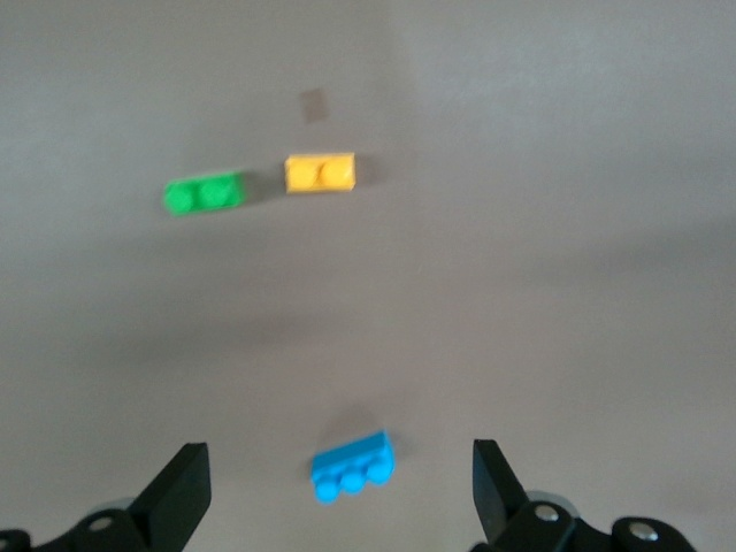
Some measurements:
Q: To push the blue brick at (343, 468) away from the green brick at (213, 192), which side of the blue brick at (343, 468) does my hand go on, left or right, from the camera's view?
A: Left.
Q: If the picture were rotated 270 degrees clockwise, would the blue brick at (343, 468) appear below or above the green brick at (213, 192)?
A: Above.
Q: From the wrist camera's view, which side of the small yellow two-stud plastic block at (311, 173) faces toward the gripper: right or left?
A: Right.
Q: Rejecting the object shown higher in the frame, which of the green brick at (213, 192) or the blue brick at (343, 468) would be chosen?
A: The blue brick.
